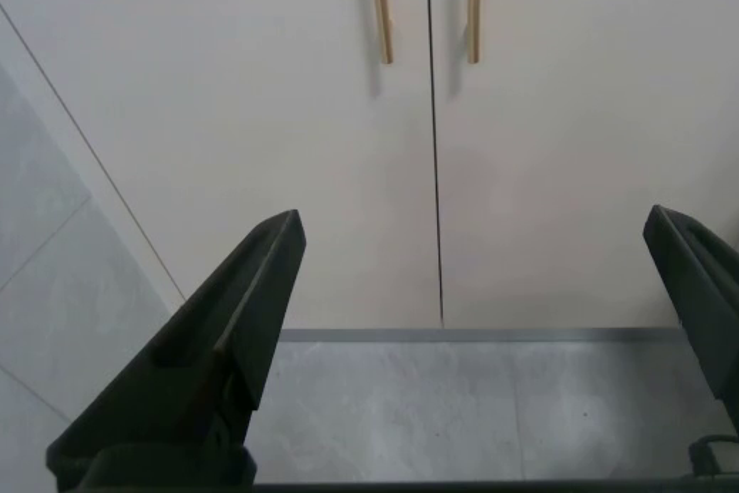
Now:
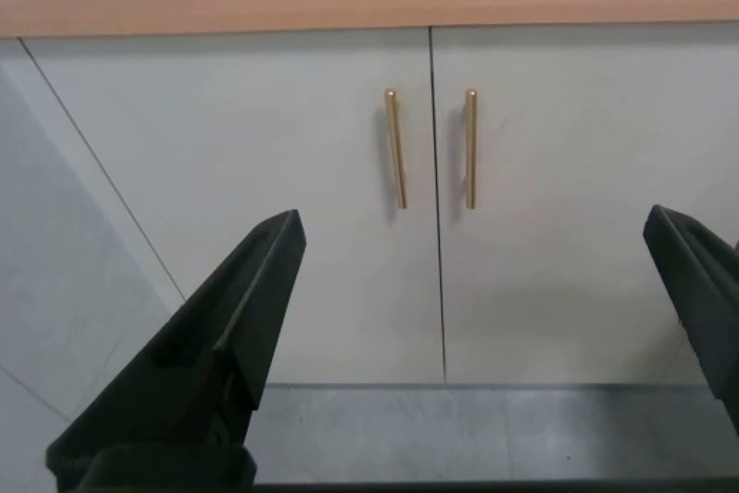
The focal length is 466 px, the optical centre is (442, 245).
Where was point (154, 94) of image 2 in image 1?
out of view
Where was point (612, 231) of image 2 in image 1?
[648, 107]
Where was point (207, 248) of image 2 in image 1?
[149, 134]
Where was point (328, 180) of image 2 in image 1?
[293, 26]
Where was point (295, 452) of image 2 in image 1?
[269, 409]
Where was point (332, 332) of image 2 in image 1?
[309, 257]
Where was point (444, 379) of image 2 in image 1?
[442, 325]
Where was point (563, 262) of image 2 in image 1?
[585, 155]
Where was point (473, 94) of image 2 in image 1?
out of view
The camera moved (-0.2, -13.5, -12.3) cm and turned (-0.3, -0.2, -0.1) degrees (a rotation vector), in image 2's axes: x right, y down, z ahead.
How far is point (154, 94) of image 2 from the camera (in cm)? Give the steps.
Same point in image 1: out of view, so can't triangulate
Depth by eye ≈ 49.1 cm
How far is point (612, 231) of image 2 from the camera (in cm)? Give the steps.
Same point in image 1: (648, 107)
Lens distortion: small
Without the rotation = (648, 107) rotated by (0.3, 0.2, 0.1) degrees = (651, 104)
Shift in y = 104 - 231 = -127 px
Pixels from centre = 104 - 245 = -141 px
Depth = (focal length × move down - pixels from centre × move ahead) / shift = (466 × (-13.5) - (-141) × (-12.3)) / (-127) = (-6291 - 1734.3) / (-127) = -8025.3 / (-127) = 63.2 cm
